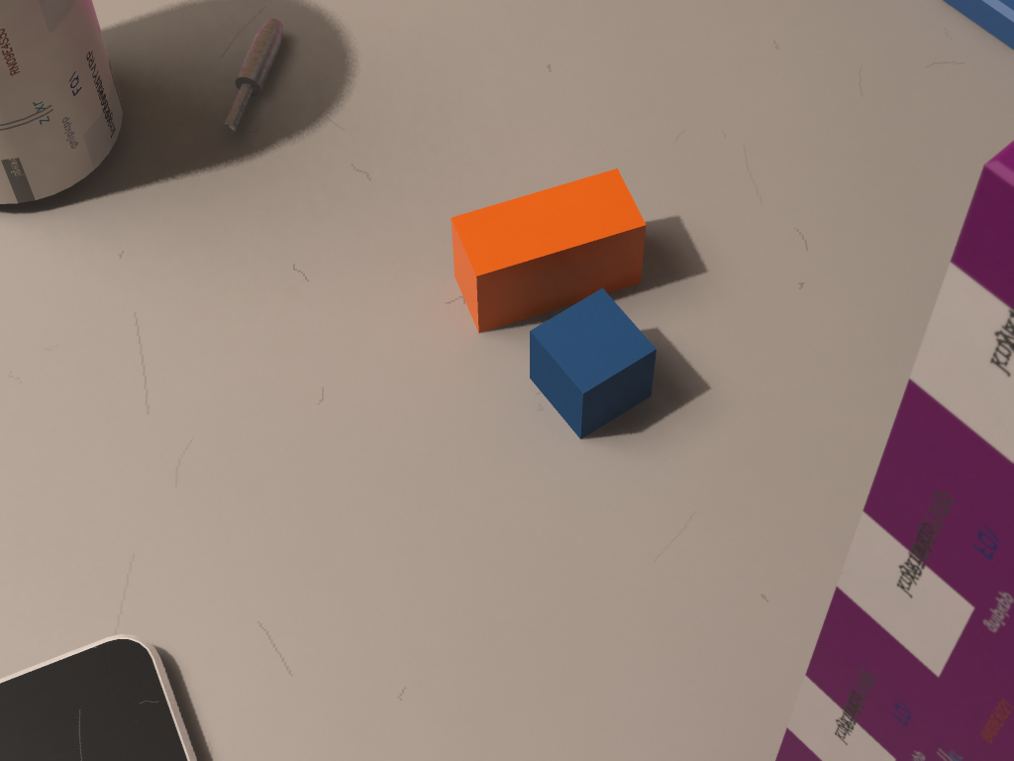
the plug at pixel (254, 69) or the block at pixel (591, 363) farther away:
The plug
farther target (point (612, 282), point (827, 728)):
Point (612, 282)
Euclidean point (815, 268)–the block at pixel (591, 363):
3 inches
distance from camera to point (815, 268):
20 inches
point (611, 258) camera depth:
20 inches
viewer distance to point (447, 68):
22 inches
